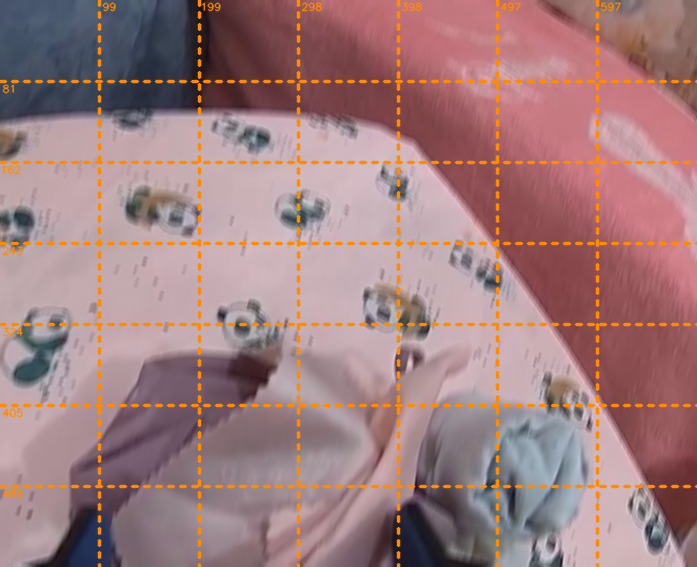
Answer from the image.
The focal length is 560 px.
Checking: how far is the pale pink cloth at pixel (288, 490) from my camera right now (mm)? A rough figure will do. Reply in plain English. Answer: Roughly 111 millimeters.
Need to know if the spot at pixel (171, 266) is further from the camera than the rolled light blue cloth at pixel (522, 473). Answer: Yes.
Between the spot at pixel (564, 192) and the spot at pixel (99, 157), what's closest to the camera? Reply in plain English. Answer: The spot at pixel (99, 157).
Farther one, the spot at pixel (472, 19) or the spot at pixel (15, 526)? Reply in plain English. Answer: That's the spot at pixel (472, 19).
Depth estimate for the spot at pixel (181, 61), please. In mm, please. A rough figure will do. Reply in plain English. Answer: Estimated at 538 millimeters.
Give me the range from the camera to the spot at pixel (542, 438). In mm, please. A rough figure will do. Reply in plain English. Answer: 151 millimeters from the camera.
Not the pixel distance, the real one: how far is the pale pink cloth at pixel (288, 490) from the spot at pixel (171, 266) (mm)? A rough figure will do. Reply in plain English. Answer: I get 130 millimeters.
